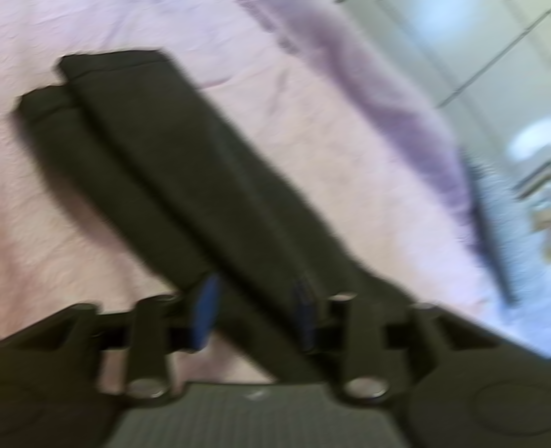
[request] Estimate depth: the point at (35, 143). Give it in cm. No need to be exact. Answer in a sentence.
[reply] The depth is 17 cm.
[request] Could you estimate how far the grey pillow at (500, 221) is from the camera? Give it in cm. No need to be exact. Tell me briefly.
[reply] Depth: 77 cm.
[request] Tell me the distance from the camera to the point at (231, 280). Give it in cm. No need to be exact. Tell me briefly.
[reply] Estimated at 19 cm.
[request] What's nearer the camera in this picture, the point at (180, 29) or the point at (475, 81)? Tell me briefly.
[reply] The point at (180, 29).
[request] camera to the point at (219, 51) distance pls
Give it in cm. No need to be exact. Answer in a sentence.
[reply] It's about 43 cm away.
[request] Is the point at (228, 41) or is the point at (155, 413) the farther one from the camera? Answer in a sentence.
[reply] My answer is the point at (228, 41).
